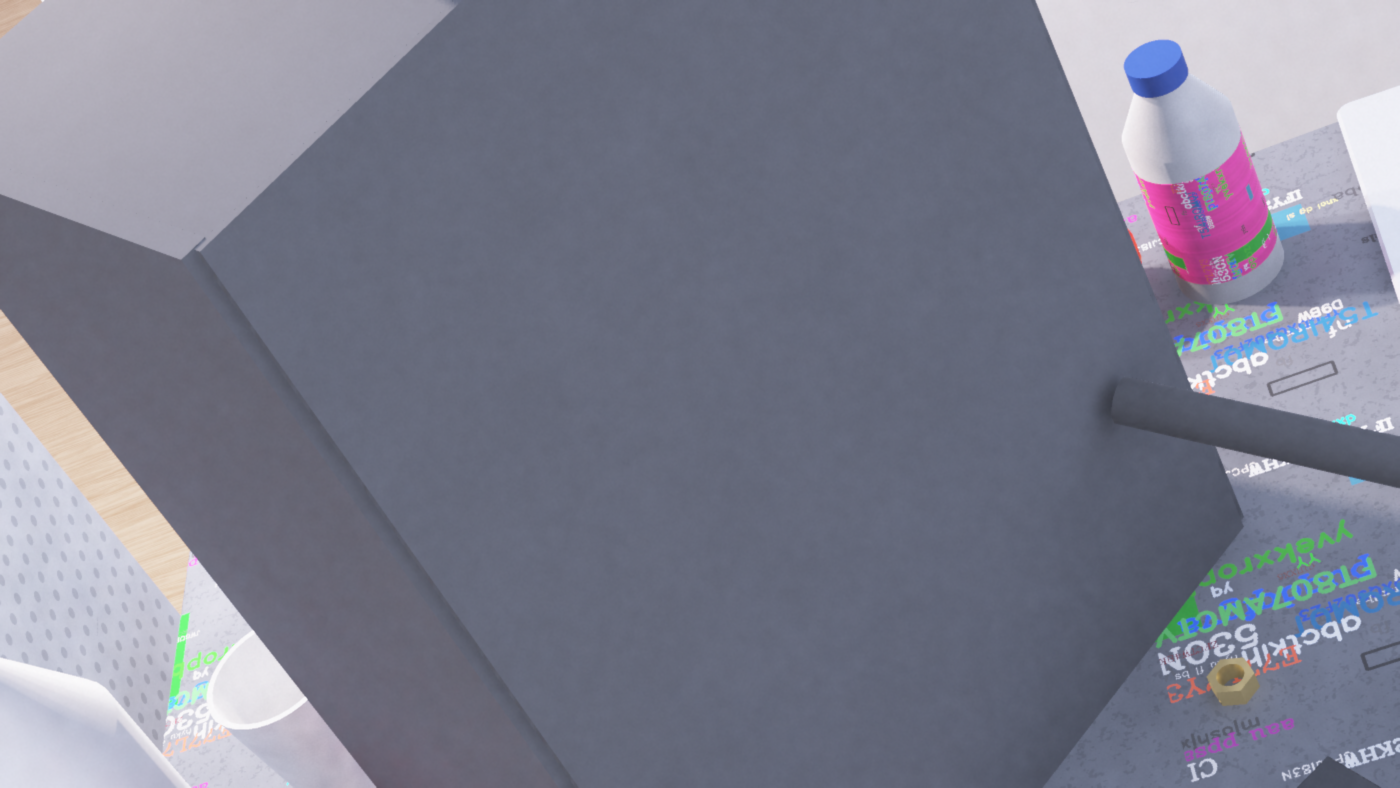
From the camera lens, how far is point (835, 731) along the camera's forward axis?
108.1 cm

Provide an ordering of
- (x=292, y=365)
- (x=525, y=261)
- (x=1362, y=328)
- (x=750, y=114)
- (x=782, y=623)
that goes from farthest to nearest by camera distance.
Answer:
(x=1362, y=328) → (x=782, y=623) → (x=750, y=114) → (x=525, y=261) → (x=292, y=365)

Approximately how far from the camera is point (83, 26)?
0.965m

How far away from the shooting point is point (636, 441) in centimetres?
96.4

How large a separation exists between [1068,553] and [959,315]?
14.9cm

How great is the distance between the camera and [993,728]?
1156 millimetres

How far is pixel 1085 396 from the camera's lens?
3.757 feet

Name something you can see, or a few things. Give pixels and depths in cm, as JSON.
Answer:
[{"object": "bottle", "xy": [1197, 179], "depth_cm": 131.8}]

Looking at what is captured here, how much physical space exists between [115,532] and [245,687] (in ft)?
5.033

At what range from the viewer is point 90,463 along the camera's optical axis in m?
2.965

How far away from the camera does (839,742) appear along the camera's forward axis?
1.085 m

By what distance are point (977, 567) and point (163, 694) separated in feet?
2.169

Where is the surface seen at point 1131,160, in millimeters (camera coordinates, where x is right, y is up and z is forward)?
(222, 120, 1333)

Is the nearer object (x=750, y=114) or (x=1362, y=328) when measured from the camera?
(x=750, y=114)

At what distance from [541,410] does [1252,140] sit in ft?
3.332

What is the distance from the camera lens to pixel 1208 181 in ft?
4.330

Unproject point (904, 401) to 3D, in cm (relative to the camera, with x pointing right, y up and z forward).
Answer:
(8.4, -0.3, 106.2)

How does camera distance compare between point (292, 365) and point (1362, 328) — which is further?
point (1362, 328)
